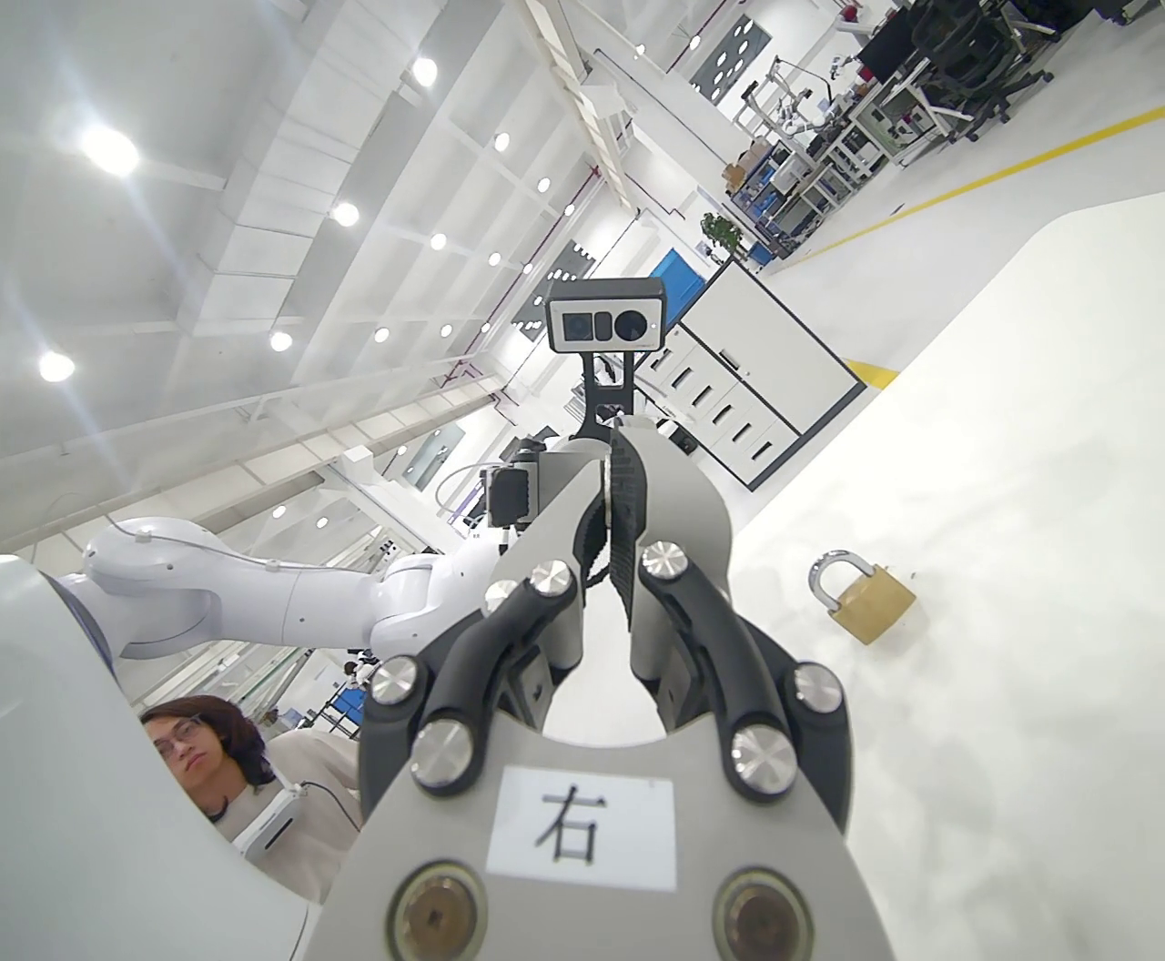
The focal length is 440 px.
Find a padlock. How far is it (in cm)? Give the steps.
Position in the image: (868, 606)
Endpoints: (832, 618), (879, 566)
Span in pixels = sqrt((879 - 832)^2 + (618 - 566)^2) = 70 px
Physical span ≈ 4.5 cm
Distance from the camera = focal length * physical span / span in pixels = 440 * 4.5 / 70 = 28.3 cm
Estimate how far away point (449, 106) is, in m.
3.61
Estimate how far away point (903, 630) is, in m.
0.26
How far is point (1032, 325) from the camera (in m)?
0.32
